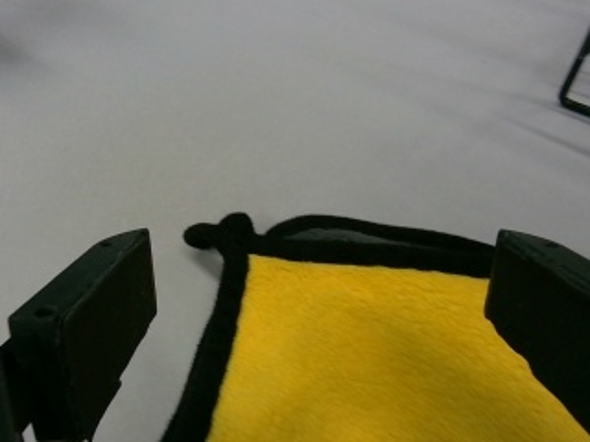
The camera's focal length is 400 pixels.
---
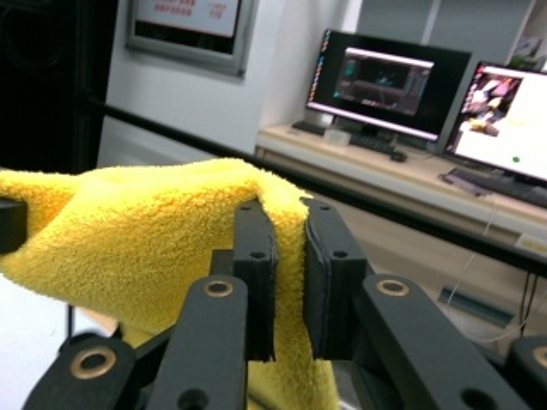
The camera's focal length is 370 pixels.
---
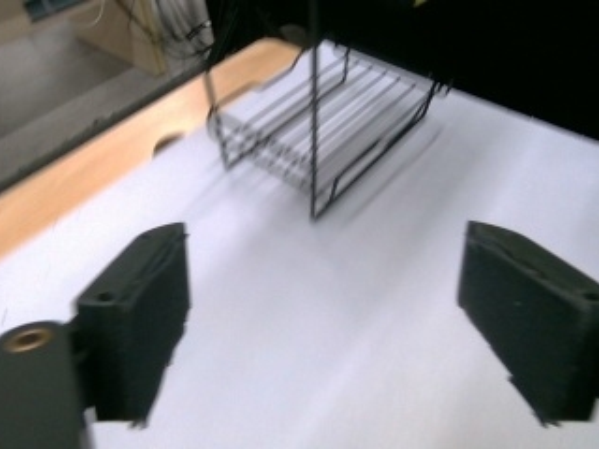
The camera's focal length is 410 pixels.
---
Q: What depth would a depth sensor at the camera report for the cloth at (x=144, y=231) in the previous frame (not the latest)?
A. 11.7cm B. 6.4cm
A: A.
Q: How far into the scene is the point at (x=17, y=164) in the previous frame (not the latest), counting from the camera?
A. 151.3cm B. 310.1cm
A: A.
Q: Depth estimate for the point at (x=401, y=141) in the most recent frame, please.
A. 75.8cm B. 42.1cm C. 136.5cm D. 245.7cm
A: B.
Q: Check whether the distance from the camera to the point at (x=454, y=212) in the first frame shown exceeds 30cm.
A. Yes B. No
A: B.
